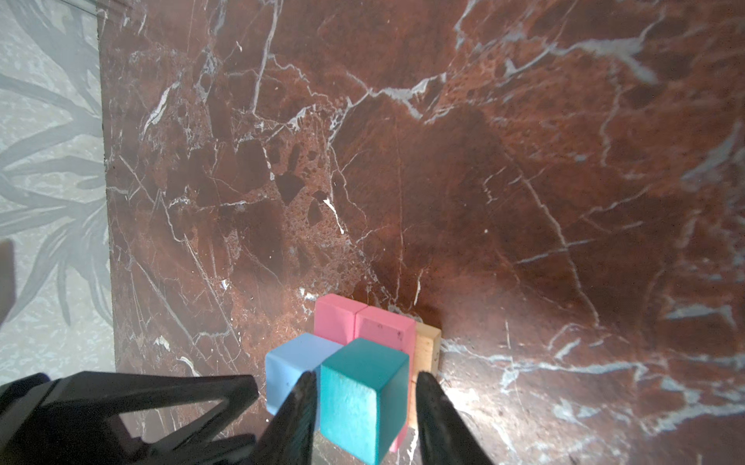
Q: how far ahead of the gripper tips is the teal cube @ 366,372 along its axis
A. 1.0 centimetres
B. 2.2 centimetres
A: A
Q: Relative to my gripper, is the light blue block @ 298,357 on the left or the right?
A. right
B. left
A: B
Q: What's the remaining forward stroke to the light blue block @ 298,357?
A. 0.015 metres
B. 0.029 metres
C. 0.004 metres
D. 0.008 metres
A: B
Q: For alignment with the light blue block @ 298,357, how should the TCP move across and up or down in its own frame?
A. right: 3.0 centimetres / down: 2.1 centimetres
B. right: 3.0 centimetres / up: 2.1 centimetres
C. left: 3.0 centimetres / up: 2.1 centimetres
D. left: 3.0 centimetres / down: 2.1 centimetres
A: D
